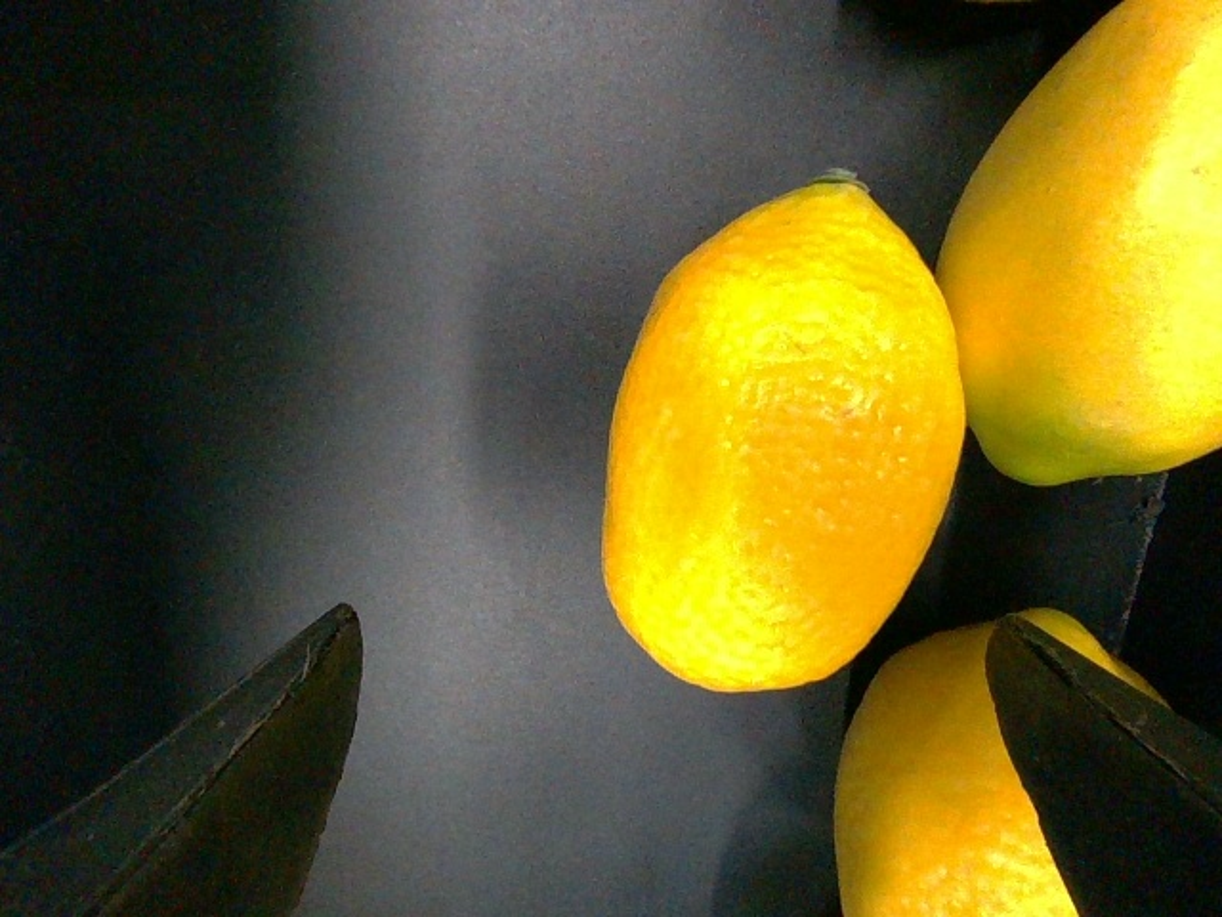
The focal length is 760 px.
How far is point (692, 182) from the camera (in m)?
0.14
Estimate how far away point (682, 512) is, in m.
0.11
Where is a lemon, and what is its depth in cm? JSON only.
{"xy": [785, 440], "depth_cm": 10.1}
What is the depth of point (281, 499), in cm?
17.0
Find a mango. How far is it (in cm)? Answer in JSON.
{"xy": [1089, 249], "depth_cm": 10.0}
